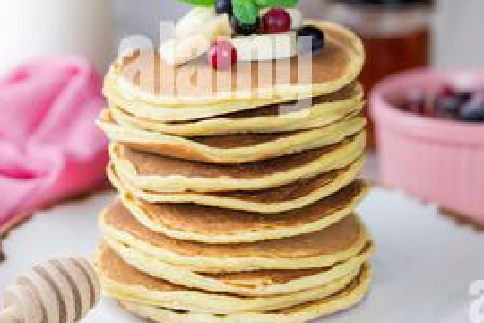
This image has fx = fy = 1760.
Which one is closer to the lens, the banana slice @ [196, 38] or the glass jar of jam, in this image?
The banana slice, it seems.

Give me the range from the camera to the pancake @ [239, 255].
Its depth is about 72.5 centimetres.

Please determine how far apart the banana slice @ [196, 38] and the glass jar of jam @ [386, 20] are.
Looks like 29.0 centimetres.

Camera-to-point at [165, 261] range?
Around 73.0 centimetres.

